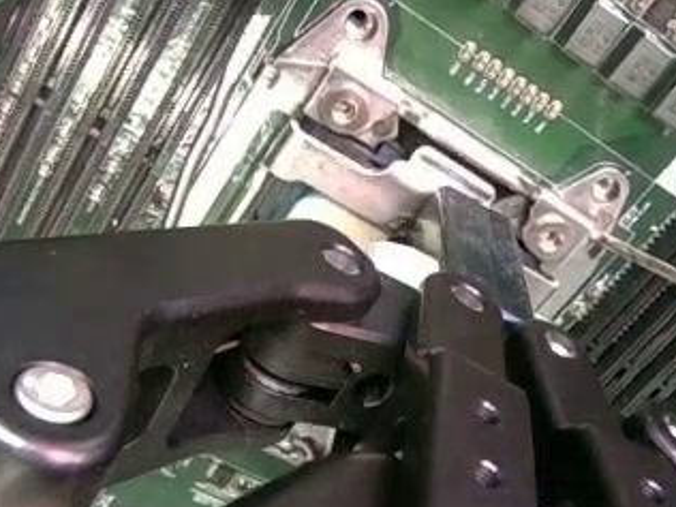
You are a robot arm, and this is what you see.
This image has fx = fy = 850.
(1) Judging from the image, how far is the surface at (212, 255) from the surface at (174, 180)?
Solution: I get 6 centimeters.
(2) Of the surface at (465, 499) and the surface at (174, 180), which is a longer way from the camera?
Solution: Probably the surface at (174, 180).
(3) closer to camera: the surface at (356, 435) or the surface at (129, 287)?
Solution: Should be the surface at (129, 287).
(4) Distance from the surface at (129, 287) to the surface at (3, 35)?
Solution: My estimate is 8 centimeters.
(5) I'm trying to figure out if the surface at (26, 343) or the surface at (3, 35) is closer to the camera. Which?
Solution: That's the surface at (26, 343).
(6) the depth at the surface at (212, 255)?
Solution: Looks like 10 centimeters.
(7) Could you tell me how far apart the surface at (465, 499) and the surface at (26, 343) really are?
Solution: About 4 centimeters, straight-line.
